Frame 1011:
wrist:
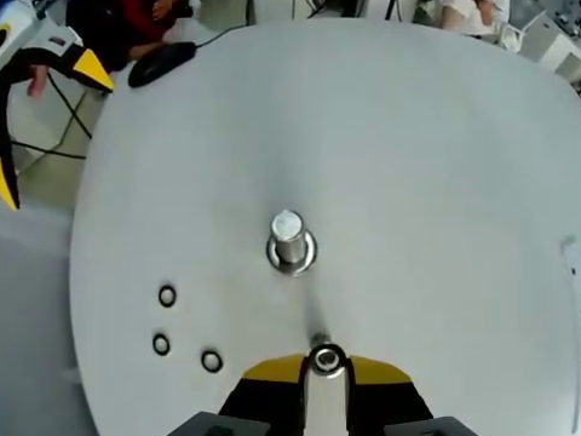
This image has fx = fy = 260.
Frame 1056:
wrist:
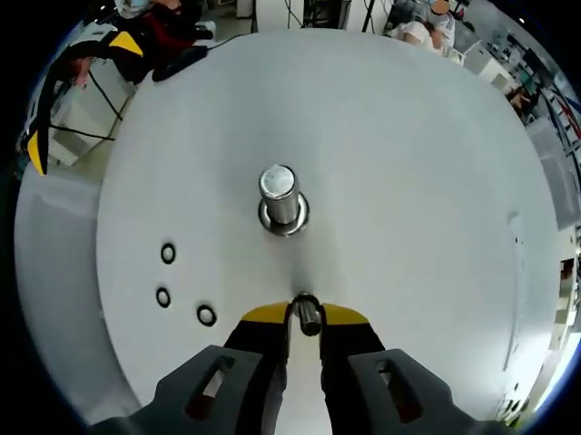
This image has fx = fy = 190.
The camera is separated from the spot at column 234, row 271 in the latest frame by 14.3 cm.
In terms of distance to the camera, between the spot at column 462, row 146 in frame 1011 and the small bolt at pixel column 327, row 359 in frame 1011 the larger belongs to the spot at column 462, row 146 in frame 1011.
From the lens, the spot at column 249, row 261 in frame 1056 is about 14.5 cm away.
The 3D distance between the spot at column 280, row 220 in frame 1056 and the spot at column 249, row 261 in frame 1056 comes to 4.5 cm.
